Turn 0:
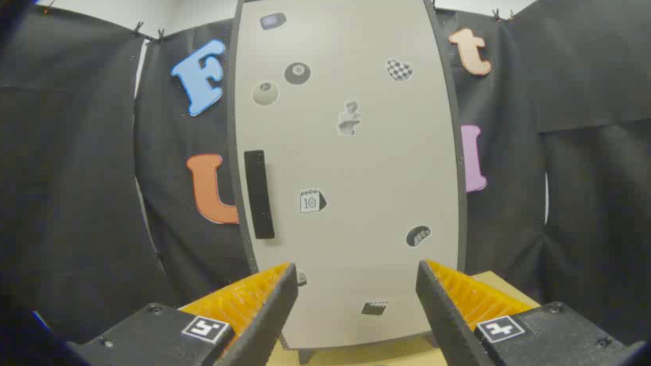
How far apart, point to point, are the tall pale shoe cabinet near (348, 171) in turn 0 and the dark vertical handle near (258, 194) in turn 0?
Around 14.8 cm.
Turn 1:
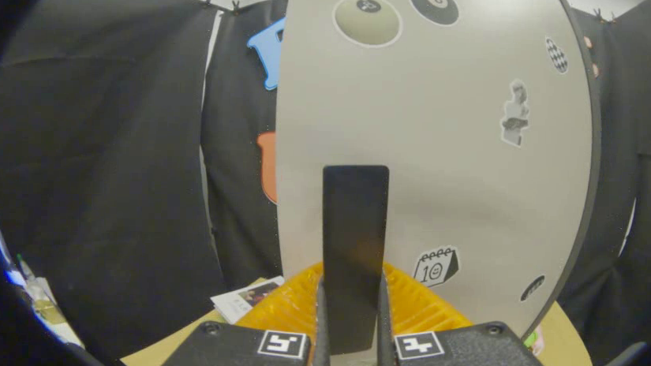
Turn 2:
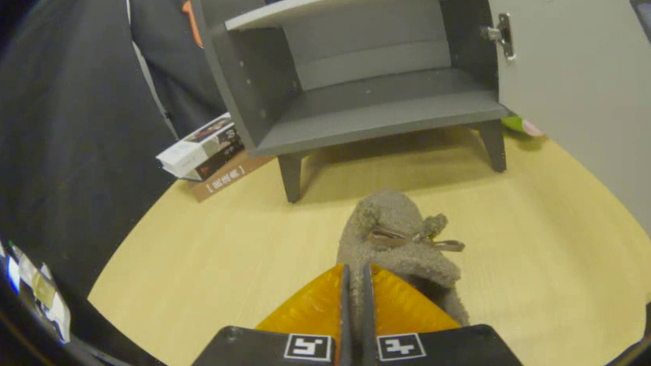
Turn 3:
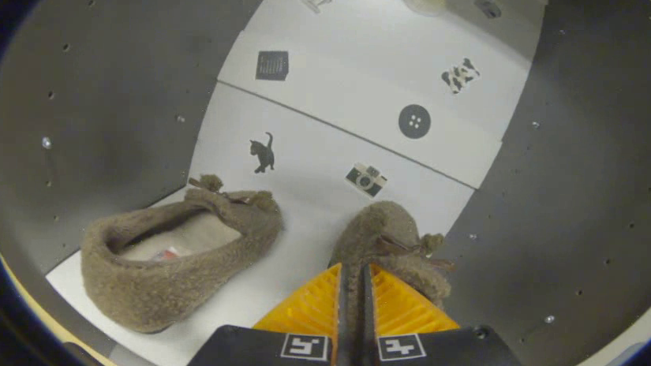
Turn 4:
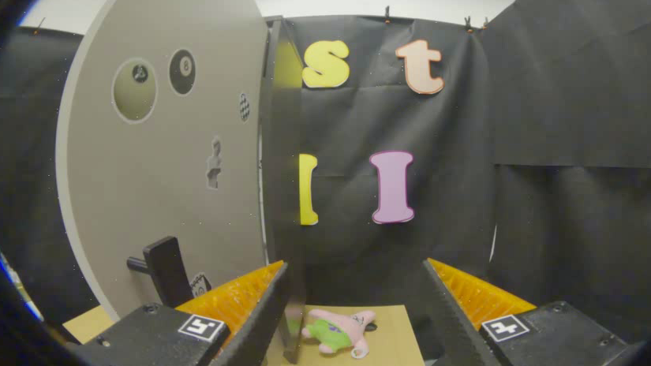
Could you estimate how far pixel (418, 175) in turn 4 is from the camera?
About 90.7 cm from the camera.
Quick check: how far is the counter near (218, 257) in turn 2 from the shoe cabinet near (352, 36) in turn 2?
55.1 cm
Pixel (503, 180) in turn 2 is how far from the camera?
That's 31.0 cm.
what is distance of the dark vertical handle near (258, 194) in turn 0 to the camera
It's roughly 39.1 cm from the lens.
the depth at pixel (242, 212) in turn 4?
The depth is 37.4 cm.
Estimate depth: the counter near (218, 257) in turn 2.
It's roughly 35.3 cm from the lens.
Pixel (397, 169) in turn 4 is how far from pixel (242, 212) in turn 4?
It's about 67.6 cm.
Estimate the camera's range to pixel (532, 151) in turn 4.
Approximately 60.3 cm.
